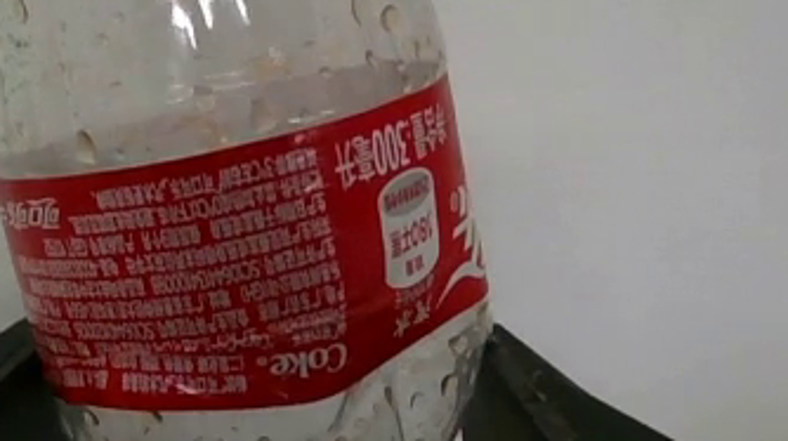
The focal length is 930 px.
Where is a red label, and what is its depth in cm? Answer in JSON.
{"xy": [241, 262], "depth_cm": 10.0}
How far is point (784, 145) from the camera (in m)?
0.31
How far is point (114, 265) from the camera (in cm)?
10.3
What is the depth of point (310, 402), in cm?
10.5
